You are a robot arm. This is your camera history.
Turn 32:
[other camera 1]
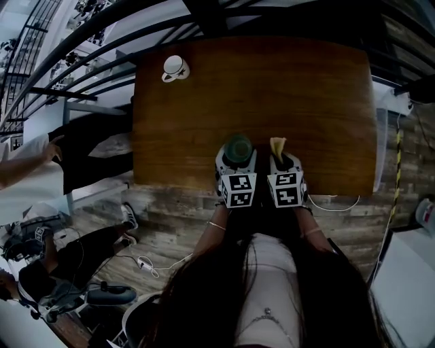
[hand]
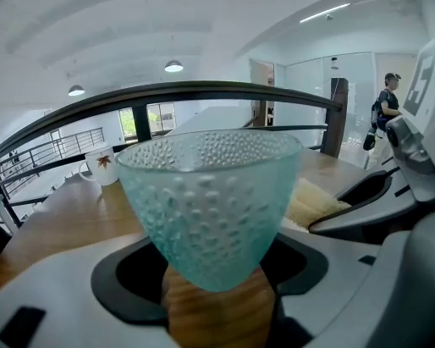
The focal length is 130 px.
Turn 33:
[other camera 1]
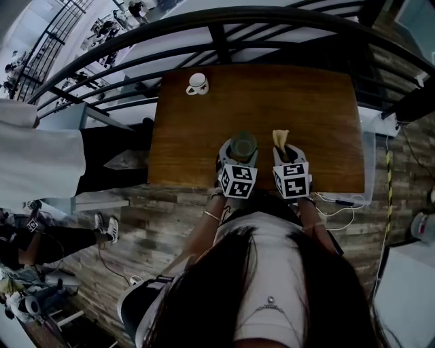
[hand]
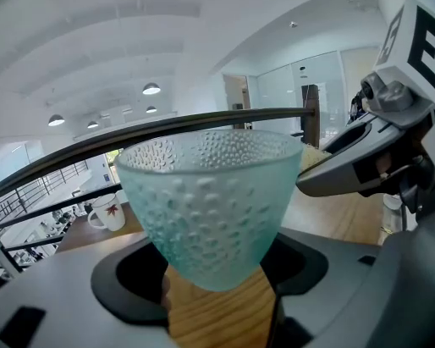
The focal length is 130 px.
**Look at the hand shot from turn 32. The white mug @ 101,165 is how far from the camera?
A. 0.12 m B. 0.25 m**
B

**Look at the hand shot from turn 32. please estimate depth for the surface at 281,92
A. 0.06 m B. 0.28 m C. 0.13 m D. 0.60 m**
D

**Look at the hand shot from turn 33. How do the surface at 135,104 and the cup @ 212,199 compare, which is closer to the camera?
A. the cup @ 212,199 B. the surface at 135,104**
A

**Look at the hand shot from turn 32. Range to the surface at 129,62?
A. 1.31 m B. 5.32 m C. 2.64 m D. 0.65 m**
C

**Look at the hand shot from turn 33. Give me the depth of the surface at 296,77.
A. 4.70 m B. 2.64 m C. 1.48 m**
B

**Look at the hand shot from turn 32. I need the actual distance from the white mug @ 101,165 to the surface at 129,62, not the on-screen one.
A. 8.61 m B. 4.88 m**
B

